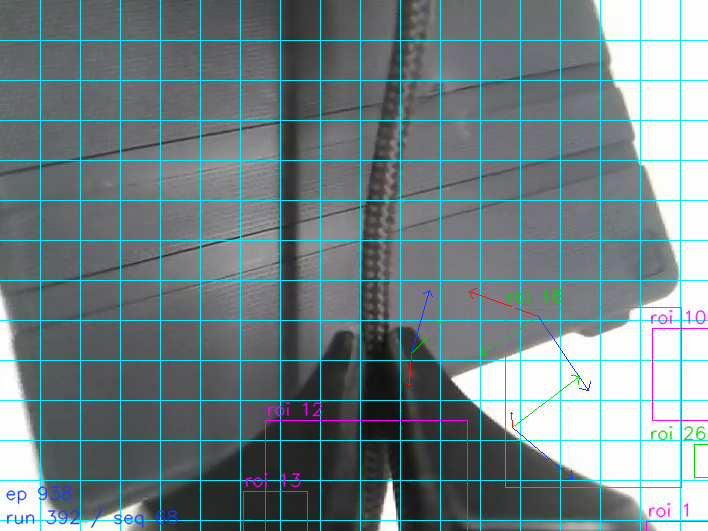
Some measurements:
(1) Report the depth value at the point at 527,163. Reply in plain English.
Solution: Depth: 23.1 cm.
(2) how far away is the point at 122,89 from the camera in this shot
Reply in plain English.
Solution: Depth: 19.0 cm.
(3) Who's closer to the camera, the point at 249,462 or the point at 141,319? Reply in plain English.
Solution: It's the point at 249,462.
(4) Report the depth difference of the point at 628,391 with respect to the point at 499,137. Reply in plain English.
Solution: My estimate is 7.2 cm.
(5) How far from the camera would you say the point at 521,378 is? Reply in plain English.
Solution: Around 28.4 cm.
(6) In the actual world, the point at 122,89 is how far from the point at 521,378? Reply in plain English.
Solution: It comes to 22.8 cm.
